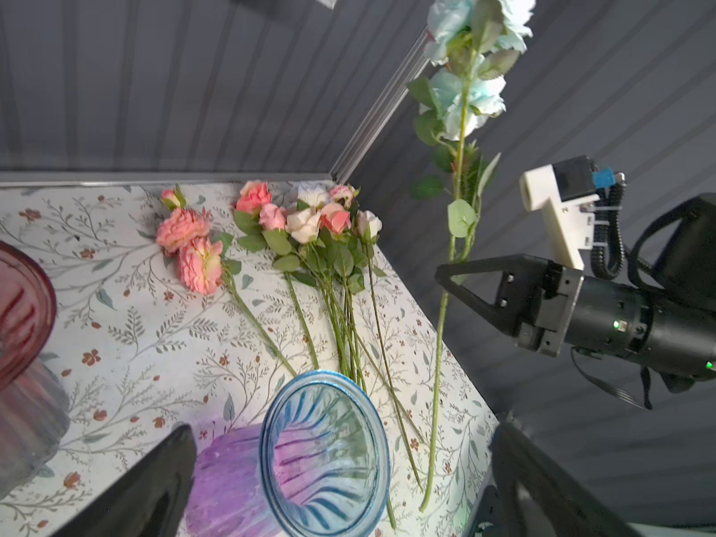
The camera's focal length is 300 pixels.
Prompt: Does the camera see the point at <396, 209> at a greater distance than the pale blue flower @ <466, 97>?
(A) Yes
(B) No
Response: A

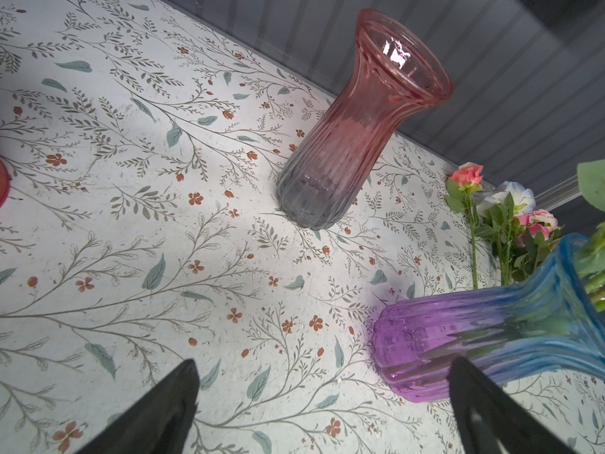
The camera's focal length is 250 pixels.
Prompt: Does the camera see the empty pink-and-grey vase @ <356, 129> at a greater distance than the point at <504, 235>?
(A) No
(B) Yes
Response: A

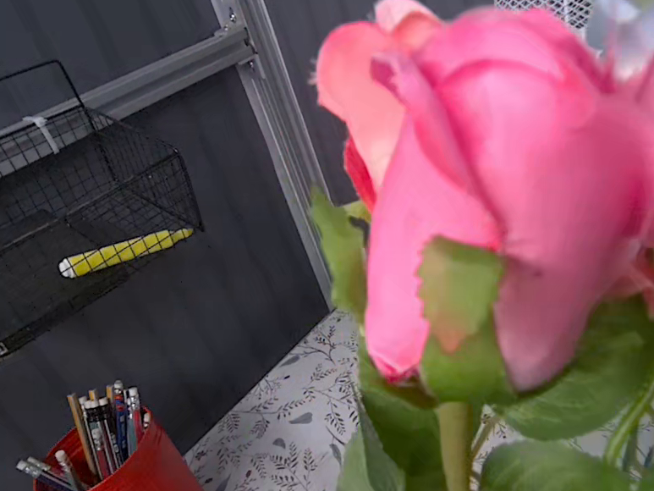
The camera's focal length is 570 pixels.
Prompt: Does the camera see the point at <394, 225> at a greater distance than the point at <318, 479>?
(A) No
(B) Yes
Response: A

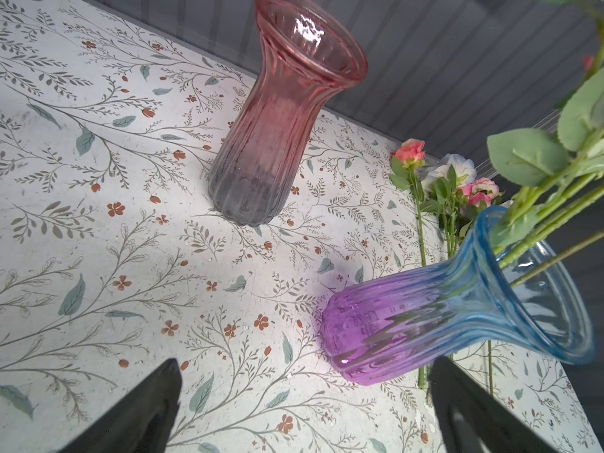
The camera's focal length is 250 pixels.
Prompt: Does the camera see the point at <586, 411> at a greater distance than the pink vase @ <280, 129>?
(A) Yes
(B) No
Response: A

